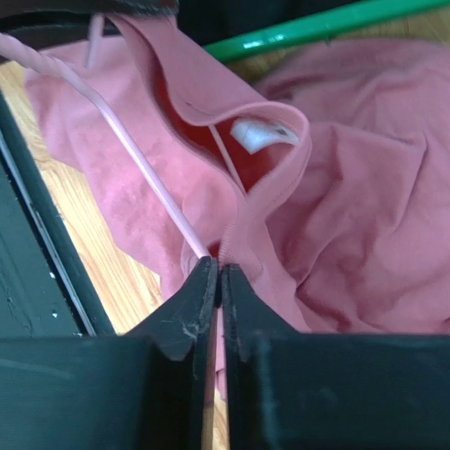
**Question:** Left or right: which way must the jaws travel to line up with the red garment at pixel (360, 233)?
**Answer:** right

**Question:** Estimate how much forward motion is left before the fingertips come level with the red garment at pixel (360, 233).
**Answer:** ~11.3 centimetres

